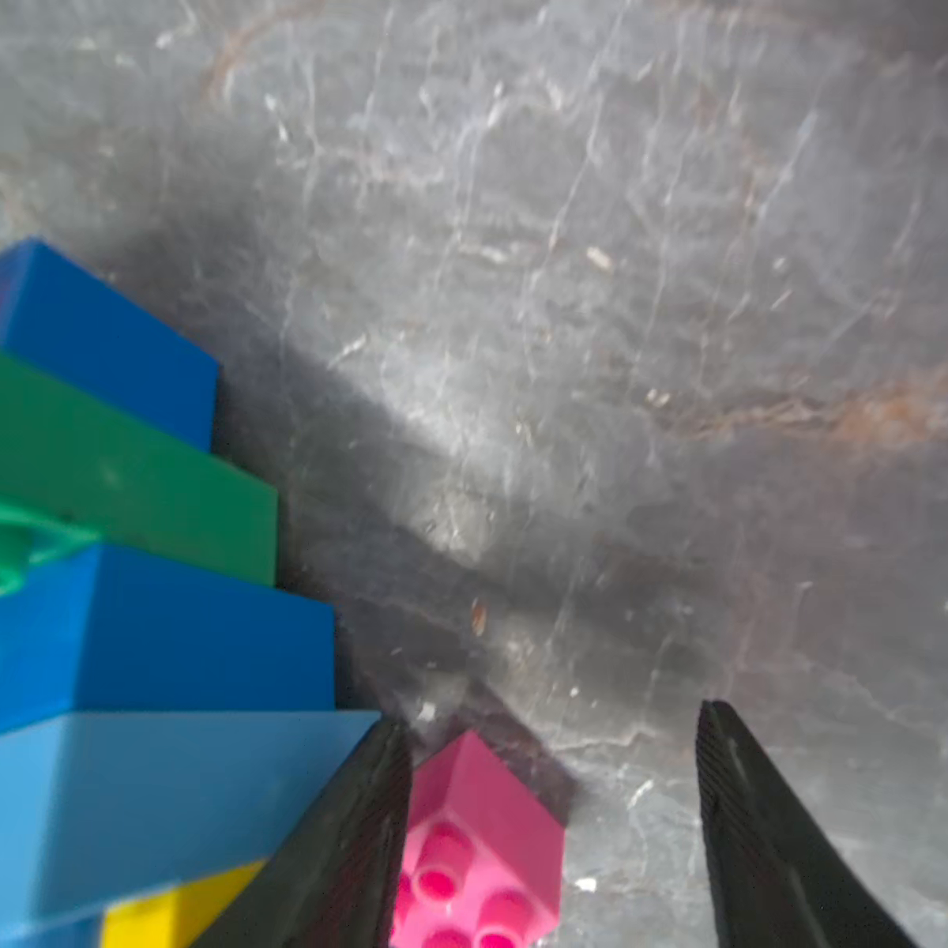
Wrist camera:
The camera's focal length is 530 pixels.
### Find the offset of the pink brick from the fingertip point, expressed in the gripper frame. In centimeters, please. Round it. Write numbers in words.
Left one centimetre, down two centimetres, back one centimetre.

